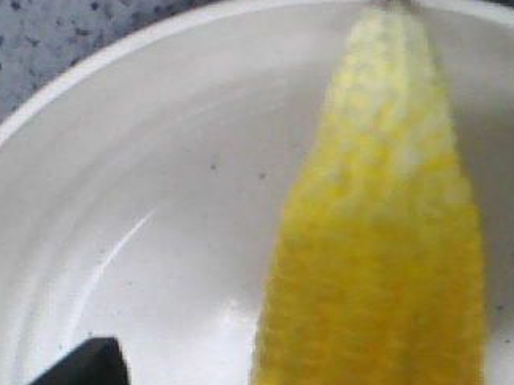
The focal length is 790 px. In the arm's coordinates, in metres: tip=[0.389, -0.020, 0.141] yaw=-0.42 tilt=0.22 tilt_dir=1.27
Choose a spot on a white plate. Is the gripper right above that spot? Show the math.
White plate: at (116, 211)
Where the gripper would land: (372, 349)
Offset right in the image ≈ -0.055 m
Offset up in the image ≈ 0.015 m
Image right, in the arm's axes = (cos(yaw), sin(yaw)) = (cos(-0.42), sin(-0.42)) = (0.913, -0.408)
Image up, in the arm's axes = (-sin(yaw), cos(yaw)) = (0.408, 0.913)
Move = offset right × image right + offset up × image up = -0.055 × (0.913, -0.408) + 0.015 × (0.408, 0.913) = (-0.044, 0.036) m
Goal = tip + move = (0.389, -0.020) + (-0.044, 0.036) = (0.345, 0.016) m
Length of the move = √((-0.044)² + 0.036²) = 0.057 m
Lined up (within 0.02 m)? 0.057 ≥ 0.02, so no
